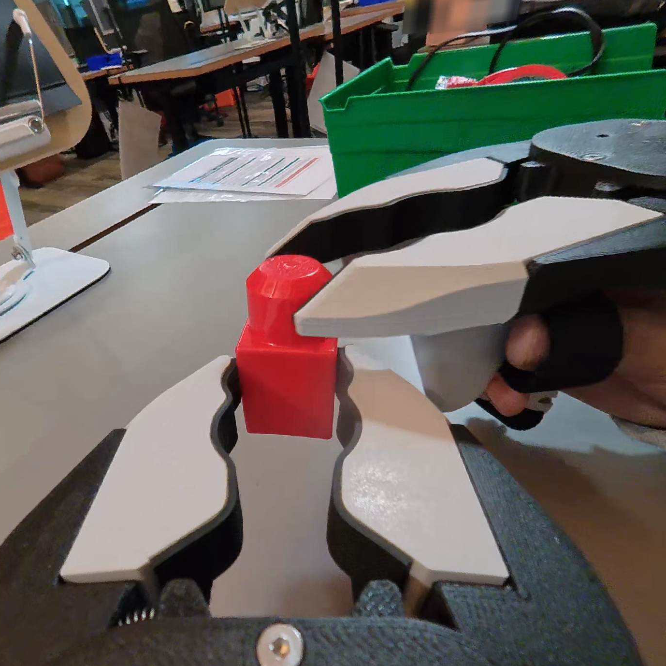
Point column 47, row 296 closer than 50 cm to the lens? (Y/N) Y
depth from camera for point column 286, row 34 about 267.7 cm
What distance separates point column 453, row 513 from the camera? about 7.1 cm
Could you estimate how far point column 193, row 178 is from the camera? about 63.7 cm
